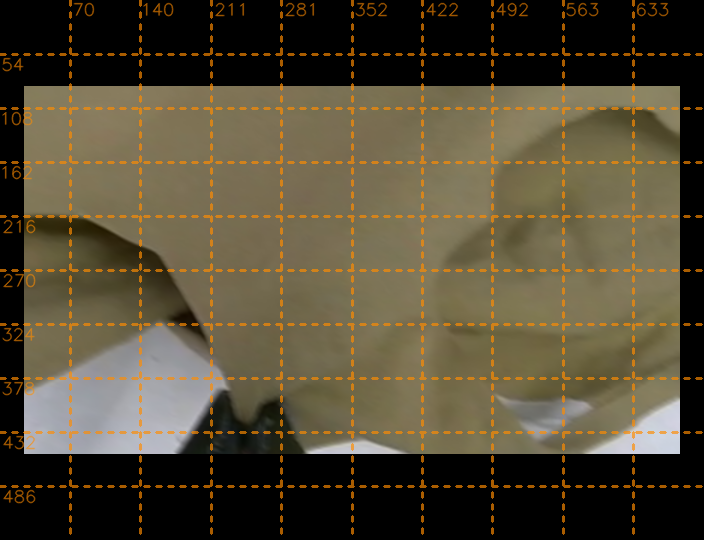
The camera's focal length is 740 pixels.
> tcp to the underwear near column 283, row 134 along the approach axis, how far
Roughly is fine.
3 inches
